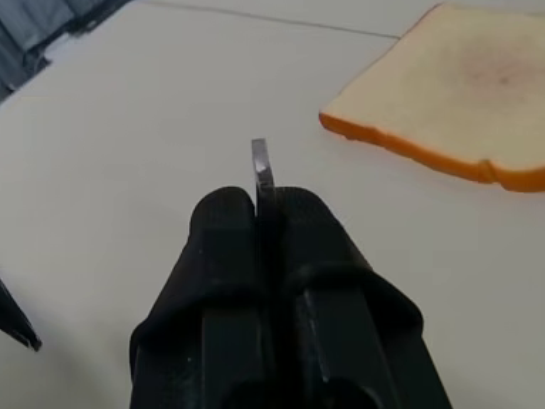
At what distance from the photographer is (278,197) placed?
0.288 feet

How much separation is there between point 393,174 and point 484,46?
90 millimetres

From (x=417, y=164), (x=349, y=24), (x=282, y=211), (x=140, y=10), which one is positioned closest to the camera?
(x=282, y=211)

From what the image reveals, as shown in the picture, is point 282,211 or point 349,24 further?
point 349,24

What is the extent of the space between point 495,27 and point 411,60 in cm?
4.6

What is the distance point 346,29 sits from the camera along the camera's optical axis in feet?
1.296

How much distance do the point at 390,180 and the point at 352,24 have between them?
160 mm

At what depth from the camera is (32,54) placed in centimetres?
133.6

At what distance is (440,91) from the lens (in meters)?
0.297

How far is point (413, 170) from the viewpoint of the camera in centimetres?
28.3

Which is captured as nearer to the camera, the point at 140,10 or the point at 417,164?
the point at 417,164

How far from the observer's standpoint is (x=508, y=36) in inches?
11.99

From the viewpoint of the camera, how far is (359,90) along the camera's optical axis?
0.325 meters

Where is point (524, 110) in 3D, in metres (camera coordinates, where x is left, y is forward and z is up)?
(-0.114, 0.266, 0.043)

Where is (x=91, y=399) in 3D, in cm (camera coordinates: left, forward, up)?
(8.5, 26.1, -9.2)

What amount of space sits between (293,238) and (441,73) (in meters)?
0.259

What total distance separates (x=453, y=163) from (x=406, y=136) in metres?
0.030

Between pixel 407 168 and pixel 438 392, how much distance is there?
0.230 meters

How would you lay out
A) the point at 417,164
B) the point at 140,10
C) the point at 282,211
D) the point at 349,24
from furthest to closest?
the point at 140,10, the point at 349,24, the point at 417,164, the point at 282,211

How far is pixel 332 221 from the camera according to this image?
0.264 feet

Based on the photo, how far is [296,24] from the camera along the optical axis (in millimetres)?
431

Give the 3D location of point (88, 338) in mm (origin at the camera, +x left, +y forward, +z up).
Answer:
(96, 289, -70)
